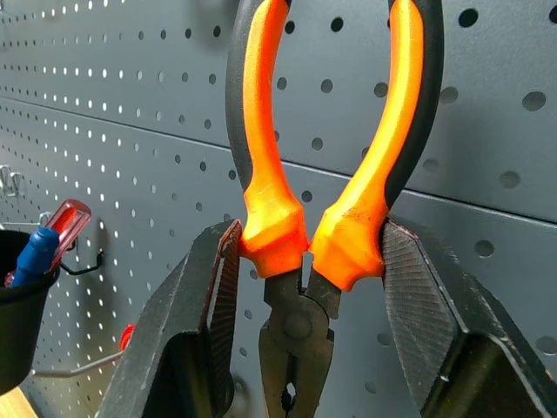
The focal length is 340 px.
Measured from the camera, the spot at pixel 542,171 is 0.105 m away.
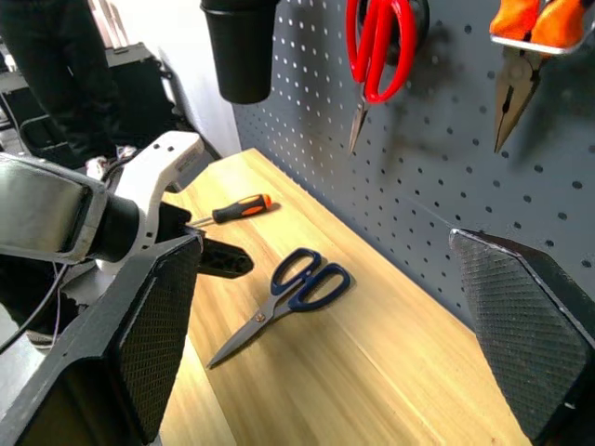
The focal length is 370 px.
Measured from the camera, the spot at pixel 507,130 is 0.226 m away.
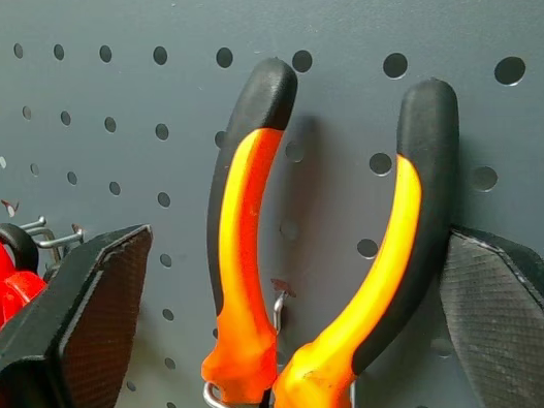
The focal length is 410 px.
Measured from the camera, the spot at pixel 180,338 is 0.165 m away.
